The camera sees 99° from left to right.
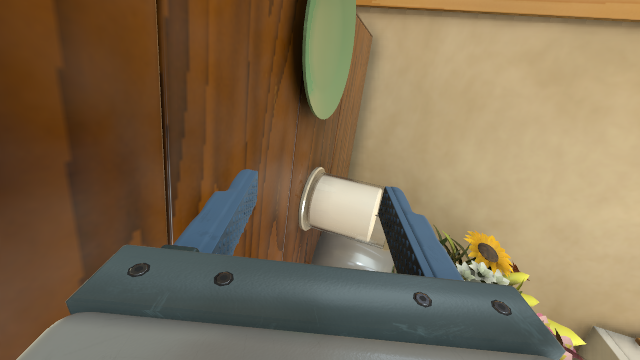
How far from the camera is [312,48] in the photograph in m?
0.29

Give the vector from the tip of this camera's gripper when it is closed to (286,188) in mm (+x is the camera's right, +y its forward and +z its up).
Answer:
(-41, 167, -3)

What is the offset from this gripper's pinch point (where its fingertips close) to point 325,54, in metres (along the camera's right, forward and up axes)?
(0.007, 0.167, 0.161)

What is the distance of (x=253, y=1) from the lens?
7.63 inches

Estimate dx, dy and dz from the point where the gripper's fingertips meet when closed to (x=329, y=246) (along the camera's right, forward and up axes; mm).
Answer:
(19, 370, -123)

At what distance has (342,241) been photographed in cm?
53.9

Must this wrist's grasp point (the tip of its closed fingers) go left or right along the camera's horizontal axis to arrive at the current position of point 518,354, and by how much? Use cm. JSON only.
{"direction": "right", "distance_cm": 4.4}

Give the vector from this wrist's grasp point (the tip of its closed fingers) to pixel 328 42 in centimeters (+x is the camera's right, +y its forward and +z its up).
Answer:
(1.0, 16.7, 17.5)

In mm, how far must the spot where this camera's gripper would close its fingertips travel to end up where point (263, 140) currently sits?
112

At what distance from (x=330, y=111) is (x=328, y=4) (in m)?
0.12

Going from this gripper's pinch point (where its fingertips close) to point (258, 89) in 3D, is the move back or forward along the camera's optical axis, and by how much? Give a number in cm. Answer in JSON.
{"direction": "forward", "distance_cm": 6.2}

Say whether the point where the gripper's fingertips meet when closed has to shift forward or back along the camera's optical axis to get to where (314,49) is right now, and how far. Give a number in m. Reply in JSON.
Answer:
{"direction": "forward", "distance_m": 0.133}

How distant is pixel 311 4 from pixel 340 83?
0.16 meters

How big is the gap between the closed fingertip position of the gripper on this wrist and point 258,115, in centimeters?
10.9

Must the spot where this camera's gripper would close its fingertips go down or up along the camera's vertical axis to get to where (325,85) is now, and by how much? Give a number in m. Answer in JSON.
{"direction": "up", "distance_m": 0.132}

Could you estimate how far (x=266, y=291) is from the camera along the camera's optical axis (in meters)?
0.07

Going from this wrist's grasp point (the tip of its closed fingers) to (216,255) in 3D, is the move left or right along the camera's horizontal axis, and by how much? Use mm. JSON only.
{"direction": "left", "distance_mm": 28}

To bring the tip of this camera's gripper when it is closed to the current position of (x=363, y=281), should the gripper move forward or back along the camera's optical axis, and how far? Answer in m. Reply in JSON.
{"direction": "back", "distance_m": 0.091}

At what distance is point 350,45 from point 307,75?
0.523 ft

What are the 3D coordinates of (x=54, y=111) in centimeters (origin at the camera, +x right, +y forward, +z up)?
(-9.9, 10.2, 2.6)
